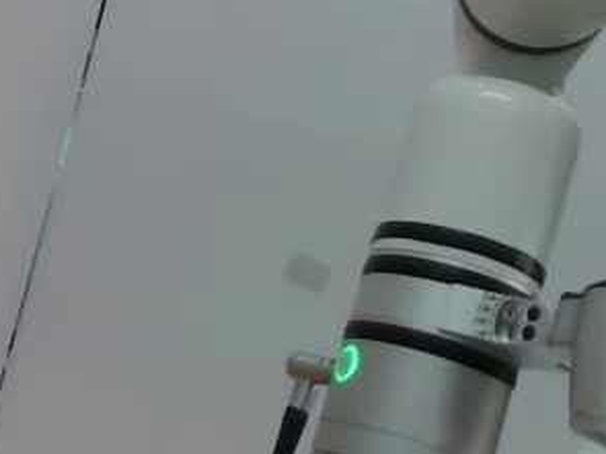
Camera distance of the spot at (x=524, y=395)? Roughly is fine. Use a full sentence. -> As far as I can tell, the spot at (x=524, y=395) is 32 inches from the camera.
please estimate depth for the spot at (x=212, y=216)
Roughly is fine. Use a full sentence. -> The spot at (x=212, y=216) sits 35 inches from the camera.
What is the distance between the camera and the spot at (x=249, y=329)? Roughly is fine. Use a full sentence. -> The distance from the camera to the spot at (x=249, y=329) is 34 inches.
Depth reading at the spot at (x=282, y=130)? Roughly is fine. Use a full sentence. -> The camera is separated from the spot at (x=282, y=130) by 34 inches.
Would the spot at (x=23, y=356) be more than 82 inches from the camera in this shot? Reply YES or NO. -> NO
